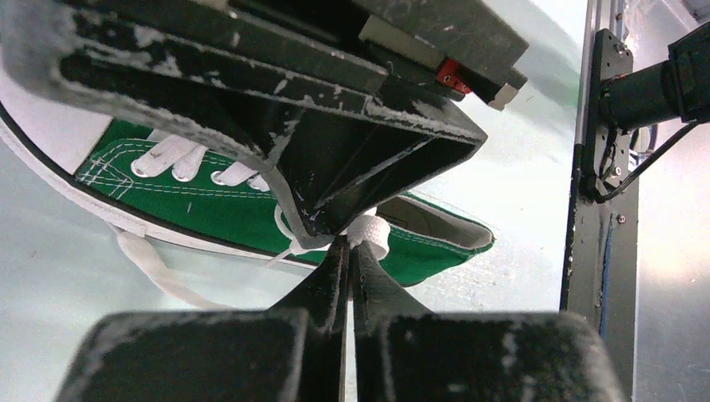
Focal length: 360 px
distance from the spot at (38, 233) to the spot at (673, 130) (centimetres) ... 68.0
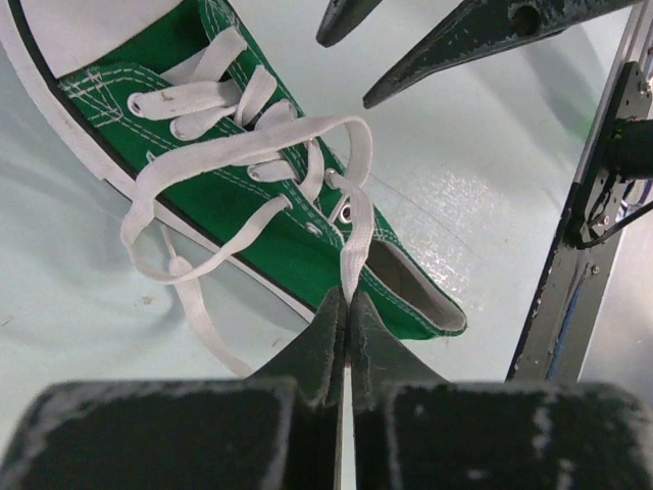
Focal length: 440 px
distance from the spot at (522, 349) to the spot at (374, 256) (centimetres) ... 26.1
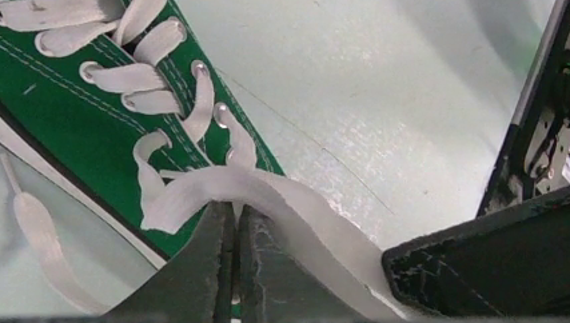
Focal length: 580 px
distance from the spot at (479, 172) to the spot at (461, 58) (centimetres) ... 9.4
